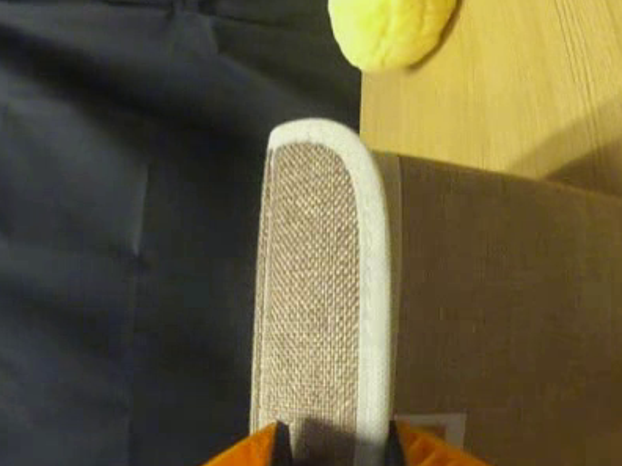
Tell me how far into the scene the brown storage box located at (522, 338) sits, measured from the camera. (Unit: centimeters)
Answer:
approx. 18.4cm
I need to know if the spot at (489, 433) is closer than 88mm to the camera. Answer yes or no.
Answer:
no
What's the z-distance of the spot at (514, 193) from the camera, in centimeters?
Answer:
approx. 19.7cm
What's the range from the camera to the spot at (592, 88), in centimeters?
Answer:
approx. 29.6cm
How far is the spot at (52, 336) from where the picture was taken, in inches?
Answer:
approx. 36.9in
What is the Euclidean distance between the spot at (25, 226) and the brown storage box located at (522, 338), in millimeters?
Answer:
approx. 1032mm
